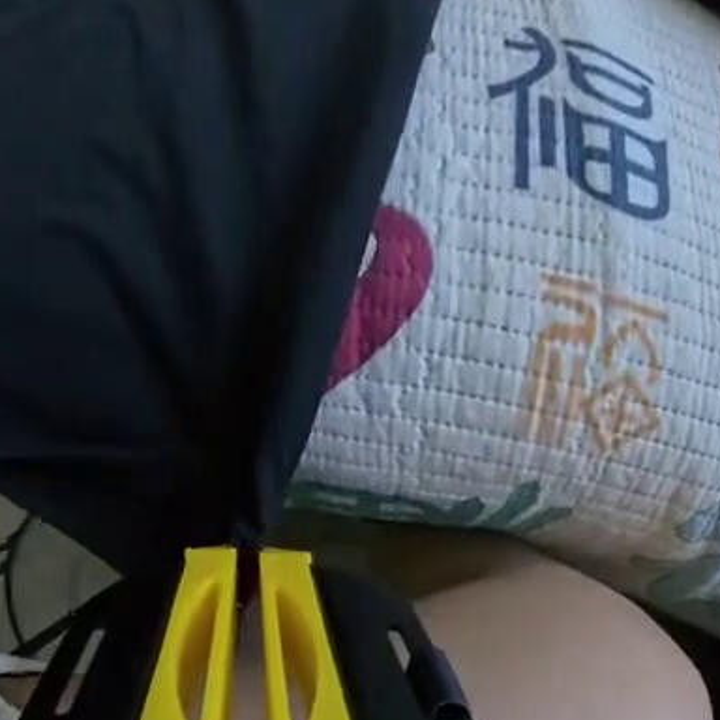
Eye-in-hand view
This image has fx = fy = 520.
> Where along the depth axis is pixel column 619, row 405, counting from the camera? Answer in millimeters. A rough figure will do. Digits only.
233
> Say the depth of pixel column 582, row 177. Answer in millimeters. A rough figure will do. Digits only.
241
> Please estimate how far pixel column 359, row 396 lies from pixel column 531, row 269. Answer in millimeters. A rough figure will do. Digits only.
96
